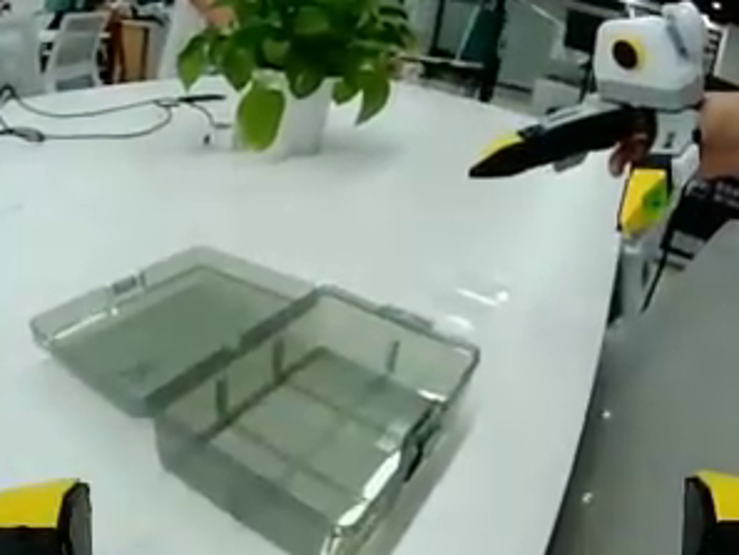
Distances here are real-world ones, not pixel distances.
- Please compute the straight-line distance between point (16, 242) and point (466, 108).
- 146.4 cm.
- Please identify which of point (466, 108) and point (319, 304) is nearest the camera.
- Point (319, 304).
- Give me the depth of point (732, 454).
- 20.9 cm.
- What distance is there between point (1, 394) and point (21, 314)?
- 9.0 cm.
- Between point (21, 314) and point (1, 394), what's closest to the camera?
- Point (1, 394).
